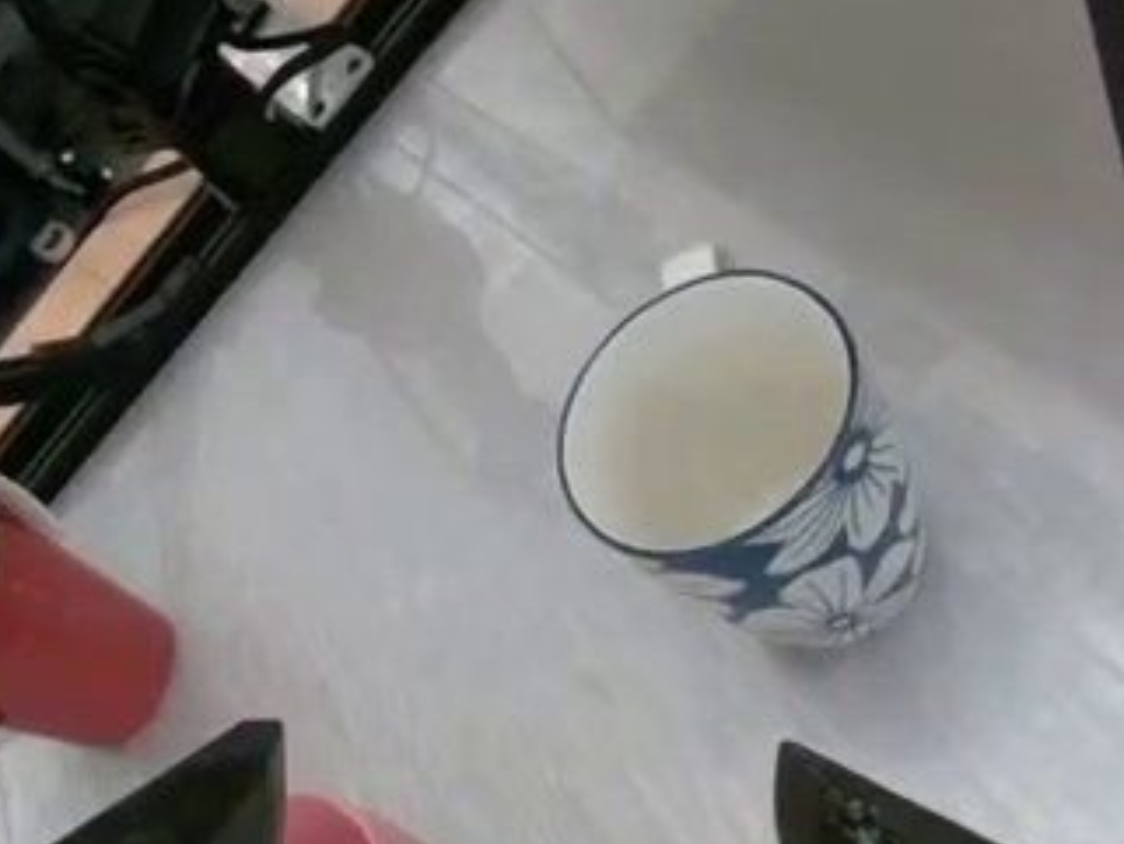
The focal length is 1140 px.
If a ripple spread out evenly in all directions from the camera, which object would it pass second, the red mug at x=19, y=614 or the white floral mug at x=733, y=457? the red mug
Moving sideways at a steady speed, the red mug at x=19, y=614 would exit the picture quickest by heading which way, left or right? left
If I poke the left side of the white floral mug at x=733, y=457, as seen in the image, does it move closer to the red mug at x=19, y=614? no
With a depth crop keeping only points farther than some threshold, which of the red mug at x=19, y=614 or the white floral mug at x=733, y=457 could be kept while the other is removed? the red mug
